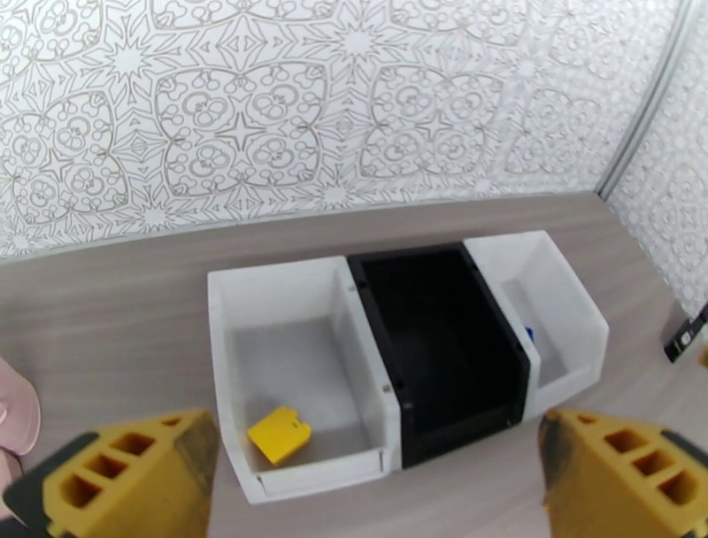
Prompt: How far ahead of the fingertips, along the approach axis, is the black bin at (456, 361)?
Response: Roughly 0.207 meters.

Prompt: Is the fingertip distance to the white bin at (539, 292) shorter than 0.2 meters?
Response: No.

Prompt: Which way is the black bin at (456, 361), left or right of the gripper jaws?
Response: Right.

